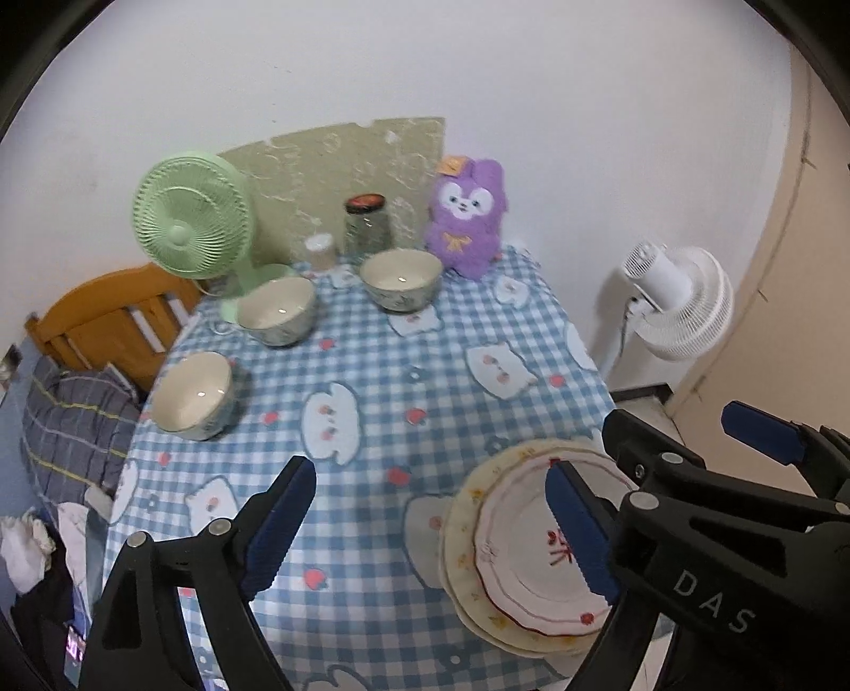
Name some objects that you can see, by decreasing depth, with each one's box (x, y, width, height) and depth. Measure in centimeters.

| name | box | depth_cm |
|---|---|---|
| white fan | [600, 241, 134, 139] | 53.5 |
| glass jar | [345, 193, 47, 73] | 51.8 |
| white bowl | [360, 249, 83, 64] | 51.5 |
| purple plush toy | [426, 159, 81, 121] | 50.0 |
| white bowl | [236, 276, 81, 71] | 47.6 |
| white bowl | [151, 352, 84, 89] | 35.8 |
| green fan | [132, 151, 160, 171] | 31.2 |
| white plate | [474, 451, 160, 185] | 24.1 |
| white plate | [441, 439, 154, 216] | 22.0 |

